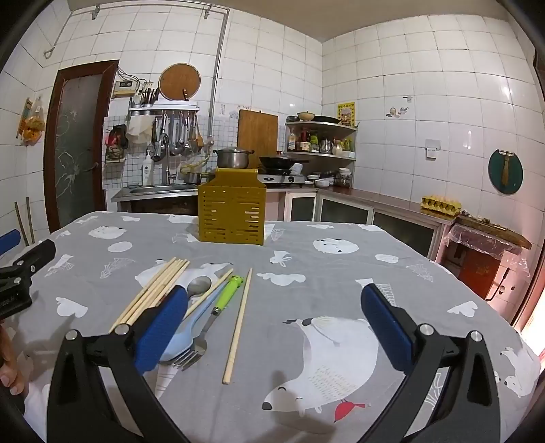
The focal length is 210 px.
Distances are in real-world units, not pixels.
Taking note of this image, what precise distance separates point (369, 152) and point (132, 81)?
2.262m

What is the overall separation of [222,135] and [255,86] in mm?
641

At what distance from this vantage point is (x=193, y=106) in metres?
1.459

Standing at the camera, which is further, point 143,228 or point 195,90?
point 195,90

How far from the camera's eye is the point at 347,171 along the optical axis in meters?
1.991

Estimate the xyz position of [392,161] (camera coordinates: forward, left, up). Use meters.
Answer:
(1.655, -1.101, 0.579)

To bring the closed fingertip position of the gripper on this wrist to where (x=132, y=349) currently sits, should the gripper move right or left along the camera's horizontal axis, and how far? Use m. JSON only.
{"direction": "left", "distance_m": 0.053}

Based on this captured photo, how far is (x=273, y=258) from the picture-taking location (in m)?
0.409

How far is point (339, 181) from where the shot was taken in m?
2.051

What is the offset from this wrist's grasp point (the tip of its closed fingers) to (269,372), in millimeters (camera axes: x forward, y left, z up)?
(34, 4, -104)

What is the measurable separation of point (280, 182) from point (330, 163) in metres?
0.915

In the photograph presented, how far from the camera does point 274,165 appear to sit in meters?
1.691

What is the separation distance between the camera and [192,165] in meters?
1.614

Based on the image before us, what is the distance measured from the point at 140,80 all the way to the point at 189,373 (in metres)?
1.956

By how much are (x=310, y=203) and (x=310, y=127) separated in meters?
0.884

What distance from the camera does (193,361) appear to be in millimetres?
163

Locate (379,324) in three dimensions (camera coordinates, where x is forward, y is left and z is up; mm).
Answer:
(80, -49, -47)

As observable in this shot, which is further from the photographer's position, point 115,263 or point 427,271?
point 427,271

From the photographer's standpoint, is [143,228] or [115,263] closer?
[115,263]

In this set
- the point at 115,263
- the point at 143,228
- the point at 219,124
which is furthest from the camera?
the point at 219,124

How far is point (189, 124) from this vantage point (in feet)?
4.971

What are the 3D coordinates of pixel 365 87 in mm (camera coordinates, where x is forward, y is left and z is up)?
(1710, -966, 1427)

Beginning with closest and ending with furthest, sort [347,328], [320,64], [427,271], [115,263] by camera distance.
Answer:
[347,328], [115,263], [427,271], [320,64]

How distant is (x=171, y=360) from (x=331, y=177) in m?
2.214

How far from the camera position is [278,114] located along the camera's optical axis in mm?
1983

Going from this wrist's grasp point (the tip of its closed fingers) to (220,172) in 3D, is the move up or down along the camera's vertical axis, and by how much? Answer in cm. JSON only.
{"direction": "up", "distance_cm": 16.4}

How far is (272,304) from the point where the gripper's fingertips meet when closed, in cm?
15.9
